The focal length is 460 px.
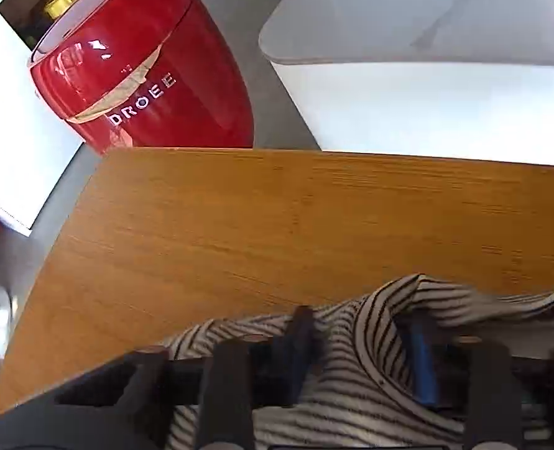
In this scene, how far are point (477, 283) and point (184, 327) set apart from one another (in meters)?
0.138

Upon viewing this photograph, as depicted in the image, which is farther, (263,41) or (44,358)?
(263,41)

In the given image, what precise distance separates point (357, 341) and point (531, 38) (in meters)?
0.388

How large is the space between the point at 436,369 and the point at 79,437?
0.223 feet

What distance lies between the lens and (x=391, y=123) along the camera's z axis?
0.510m

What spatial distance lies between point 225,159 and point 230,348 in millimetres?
195

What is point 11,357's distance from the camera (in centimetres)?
28.0

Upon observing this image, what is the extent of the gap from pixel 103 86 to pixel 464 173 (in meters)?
0.454

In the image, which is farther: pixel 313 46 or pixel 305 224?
pixel 313 46

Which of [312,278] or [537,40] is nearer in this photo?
[312,278]

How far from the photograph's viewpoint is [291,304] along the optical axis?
7.92 inches

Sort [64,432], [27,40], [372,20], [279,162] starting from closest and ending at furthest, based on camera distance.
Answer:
[64,432], [279,162], [372,20], [27,40]

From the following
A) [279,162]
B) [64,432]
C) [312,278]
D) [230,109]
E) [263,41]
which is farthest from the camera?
[230,109]

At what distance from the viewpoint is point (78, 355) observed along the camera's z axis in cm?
24.9

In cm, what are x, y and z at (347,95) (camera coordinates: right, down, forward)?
(7.6, -14.5, 50.1)

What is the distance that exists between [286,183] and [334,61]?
0.279 meters

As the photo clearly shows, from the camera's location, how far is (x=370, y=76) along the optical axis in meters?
0.458

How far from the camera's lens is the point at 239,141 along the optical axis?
2.236 ft

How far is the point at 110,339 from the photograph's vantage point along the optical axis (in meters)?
0.242

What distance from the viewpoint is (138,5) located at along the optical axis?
49.2 cm

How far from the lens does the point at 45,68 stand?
1.720 ft

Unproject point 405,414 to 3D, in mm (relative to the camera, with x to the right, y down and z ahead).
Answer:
(29, 46, 102)

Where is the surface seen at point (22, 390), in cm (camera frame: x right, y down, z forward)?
(-17.2, 10.7, 25.9)
